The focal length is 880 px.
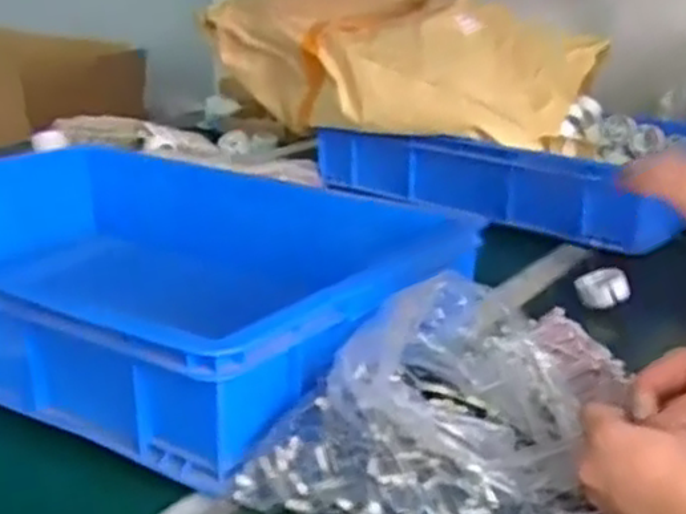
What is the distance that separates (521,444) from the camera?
0.658 meters

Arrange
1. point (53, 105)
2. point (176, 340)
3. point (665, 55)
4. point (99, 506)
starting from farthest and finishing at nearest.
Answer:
point (53, 105) → point (665, 55) → point (99, 506) → point (176, 340)

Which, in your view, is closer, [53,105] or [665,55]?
[665,55]

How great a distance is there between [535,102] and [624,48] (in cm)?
48.5

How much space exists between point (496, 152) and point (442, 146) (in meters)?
0.094

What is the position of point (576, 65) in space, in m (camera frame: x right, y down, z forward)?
(0.359, -0.295, 1.358)

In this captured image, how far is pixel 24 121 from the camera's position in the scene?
7.174 ft

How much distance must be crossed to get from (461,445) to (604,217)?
639 mm

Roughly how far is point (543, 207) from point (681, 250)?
18.8cm

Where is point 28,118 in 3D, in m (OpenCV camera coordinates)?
(-0.766, -0.336, 2.192)

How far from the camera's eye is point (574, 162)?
116.2 centimetres

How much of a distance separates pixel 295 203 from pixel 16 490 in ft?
1.416

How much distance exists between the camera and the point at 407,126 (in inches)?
50.37

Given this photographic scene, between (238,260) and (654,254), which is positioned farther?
(654,254)

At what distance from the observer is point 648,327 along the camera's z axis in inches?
45.65

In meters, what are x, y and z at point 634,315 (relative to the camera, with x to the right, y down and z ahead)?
(0.389, 0.078, 1.160)

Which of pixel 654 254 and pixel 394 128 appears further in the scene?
pixel 394 128

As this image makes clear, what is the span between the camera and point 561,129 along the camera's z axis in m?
1.385

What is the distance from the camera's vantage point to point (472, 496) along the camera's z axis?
0.582m

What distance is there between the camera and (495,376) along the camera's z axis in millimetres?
697

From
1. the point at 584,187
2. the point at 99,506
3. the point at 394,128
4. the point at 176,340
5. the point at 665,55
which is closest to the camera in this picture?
the point at 176,340

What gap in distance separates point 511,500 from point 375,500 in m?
0.090

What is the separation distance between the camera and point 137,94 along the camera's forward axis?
7.987 feet
